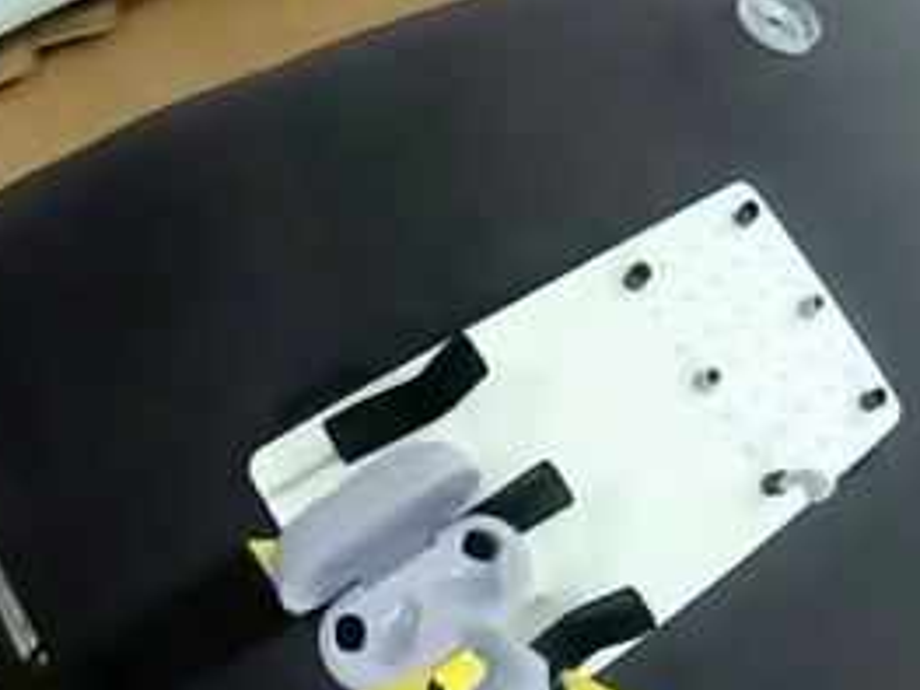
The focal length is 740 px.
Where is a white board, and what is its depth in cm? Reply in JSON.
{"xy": [589, 390], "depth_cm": 33.6}
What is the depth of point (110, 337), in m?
0.307
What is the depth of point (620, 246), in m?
0.358
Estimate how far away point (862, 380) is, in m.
0.369
